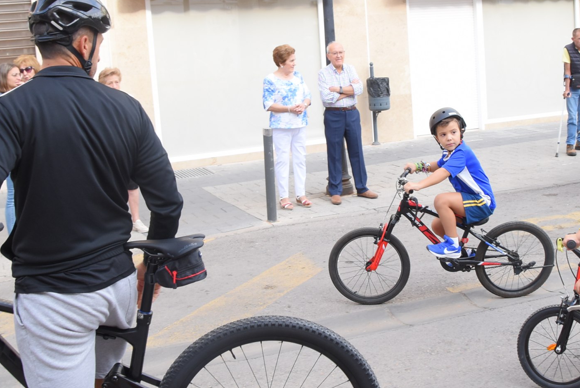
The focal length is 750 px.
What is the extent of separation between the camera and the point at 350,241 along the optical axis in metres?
5.42

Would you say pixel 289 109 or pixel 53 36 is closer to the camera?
pixel 53 36

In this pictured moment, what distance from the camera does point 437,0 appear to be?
1355 cm

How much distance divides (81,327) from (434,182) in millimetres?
3102

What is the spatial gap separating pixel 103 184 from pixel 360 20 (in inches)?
431

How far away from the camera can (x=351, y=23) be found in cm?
1282

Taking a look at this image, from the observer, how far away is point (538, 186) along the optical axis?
9.08 meters

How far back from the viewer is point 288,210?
881cm

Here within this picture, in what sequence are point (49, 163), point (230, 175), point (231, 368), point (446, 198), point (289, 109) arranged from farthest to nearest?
point (230, 175) → point (289, 109) → point (446, 198) → point (231, 368) → point (49, 163)

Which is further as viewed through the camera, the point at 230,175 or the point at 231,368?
the point at 230,175

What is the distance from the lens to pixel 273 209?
829 centimetres

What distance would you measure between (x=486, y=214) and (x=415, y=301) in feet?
2.71

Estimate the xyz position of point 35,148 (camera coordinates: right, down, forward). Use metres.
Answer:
(-0.77, -0.14, 2.38)

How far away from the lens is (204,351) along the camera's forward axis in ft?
8.89

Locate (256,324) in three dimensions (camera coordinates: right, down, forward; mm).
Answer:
(-113, 456, 2727)

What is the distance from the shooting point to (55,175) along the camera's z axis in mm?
2403

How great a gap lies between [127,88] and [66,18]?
9.36 metres

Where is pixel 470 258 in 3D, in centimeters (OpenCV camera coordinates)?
(127, 45, 527)

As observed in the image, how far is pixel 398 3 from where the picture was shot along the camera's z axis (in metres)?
13.1

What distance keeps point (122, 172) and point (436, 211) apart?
3302mm

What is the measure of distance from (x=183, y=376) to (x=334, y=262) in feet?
9.36

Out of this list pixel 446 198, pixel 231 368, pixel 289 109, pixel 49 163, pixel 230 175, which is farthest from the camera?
pixel 230 175

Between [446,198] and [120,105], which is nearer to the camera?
[120,105]
